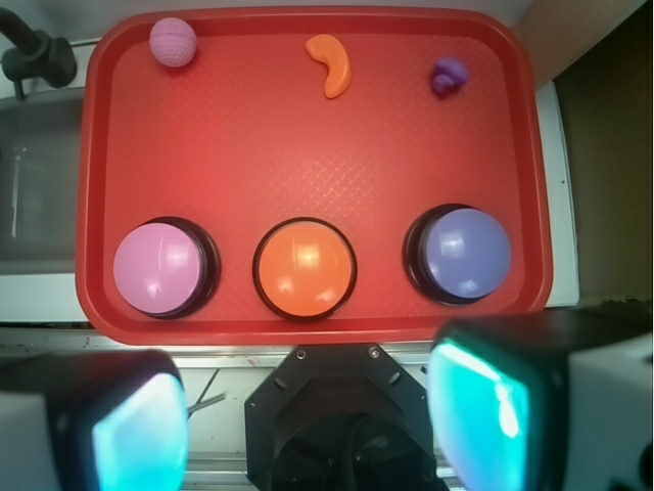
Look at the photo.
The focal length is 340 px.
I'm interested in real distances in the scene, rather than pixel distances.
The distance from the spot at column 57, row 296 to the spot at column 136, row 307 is 10cm.
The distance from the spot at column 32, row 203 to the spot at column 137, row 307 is 16cm.
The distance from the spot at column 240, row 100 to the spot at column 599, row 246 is 35cm.
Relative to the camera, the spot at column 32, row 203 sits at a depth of 30cm.
